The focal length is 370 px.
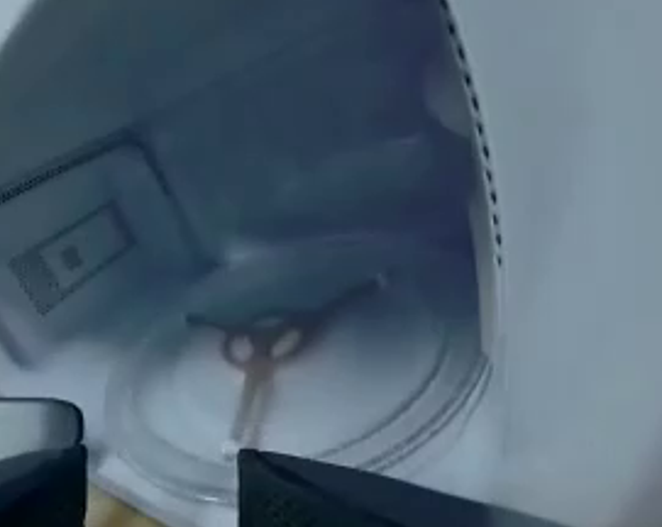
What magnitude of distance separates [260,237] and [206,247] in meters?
0.069

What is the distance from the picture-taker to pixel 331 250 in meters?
0.344

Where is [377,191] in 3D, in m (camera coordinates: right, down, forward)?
(0.040, -0.059, 0.325)

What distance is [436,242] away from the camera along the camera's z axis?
1.016 ft

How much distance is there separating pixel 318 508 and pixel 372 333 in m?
0.174

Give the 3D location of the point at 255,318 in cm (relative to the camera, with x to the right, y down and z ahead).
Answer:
(-5.6, 4.3, 28.3)

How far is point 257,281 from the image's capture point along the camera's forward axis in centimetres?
33.2

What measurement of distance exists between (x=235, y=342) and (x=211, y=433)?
3.14 inches

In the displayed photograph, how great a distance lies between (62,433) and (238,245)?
11.50 inches

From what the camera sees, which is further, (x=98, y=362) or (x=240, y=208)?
(x=240, y=208)

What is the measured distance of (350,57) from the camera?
0.860ft

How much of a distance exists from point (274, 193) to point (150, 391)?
0.702ft

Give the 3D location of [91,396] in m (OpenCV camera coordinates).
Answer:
(-0.173, 0.105, 0.228)

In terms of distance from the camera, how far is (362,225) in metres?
0.349

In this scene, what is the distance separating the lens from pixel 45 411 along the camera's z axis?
0.384ft

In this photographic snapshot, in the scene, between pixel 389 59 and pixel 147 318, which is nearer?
pixel 389 59

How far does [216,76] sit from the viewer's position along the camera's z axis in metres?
0.282

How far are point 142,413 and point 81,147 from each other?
231mm

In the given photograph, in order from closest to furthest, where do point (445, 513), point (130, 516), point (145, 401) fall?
point (445, 513) < point (130, 516) < point (145, 401)

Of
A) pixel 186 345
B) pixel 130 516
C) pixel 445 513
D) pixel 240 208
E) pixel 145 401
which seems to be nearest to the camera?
pixel 445 513

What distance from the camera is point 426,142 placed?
28.9 centimetres

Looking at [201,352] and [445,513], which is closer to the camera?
[445,513]

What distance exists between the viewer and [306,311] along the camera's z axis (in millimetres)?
276
